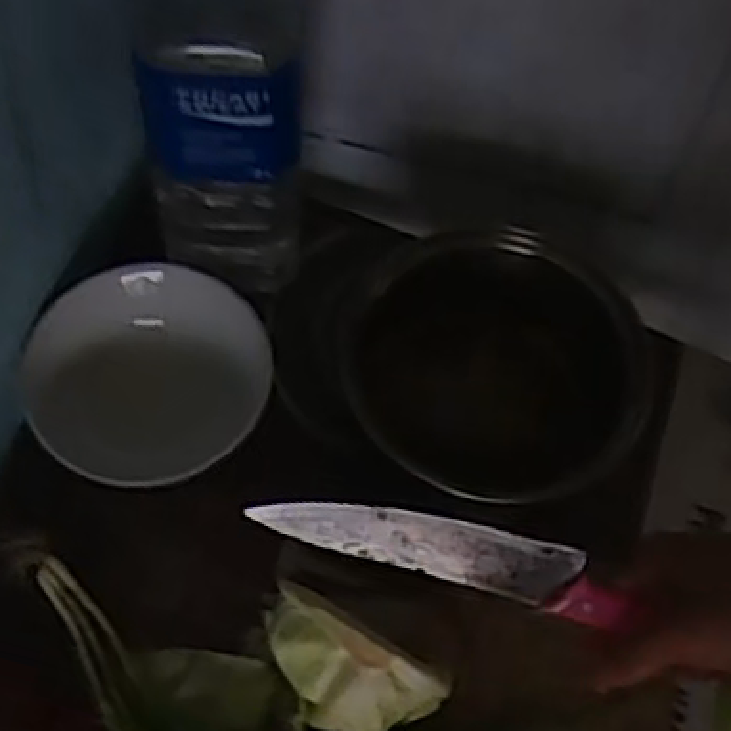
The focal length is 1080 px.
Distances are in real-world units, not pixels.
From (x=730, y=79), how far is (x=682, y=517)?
11.27 inches

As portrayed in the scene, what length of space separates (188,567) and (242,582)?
0.119ft

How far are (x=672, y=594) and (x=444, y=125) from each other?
395 millimetres

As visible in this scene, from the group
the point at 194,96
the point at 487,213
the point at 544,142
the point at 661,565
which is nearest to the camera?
the point at 661,565

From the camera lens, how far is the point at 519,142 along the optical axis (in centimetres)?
75.5

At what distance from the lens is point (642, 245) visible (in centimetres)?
80.6

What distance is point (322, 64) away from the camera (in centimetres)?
75.0

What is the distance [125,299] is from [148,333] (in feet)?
0.091

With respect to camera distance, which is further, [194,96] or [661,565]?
[194,96]

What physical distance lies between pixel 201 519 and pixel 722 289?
42.5 centimetres

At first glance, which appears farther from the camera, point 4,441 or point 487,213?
point 487,213

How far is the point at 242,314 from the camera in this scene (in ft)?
2.377

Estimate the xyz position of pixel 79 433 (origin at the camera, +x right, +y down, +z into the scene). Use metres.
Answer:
(-0.178, 0.042, 0.672)

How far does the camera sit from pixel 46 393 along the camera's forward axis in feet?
2.213

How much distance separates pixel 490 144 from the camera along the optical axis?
2.513ft

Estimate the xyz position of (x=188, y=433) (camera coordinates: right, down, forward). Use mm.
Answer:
(-112, 43, 687)

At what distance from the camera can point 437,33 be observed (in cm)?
68.7

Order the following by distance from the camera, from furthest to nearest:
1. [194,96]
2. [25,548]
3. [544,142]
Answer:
[544,142] > [25,548] > [194,96]

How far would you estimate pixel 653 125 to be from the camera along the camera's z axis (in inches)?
27.49

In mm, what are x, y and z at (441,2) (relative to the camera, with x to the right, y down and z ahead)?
(47, -224, 664)

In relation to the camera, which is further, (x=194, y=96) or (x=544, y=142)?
(x=544, y=142)

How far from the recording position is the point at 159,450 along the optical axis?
2.222 ft

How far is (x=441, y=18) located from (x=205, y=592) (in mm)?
393
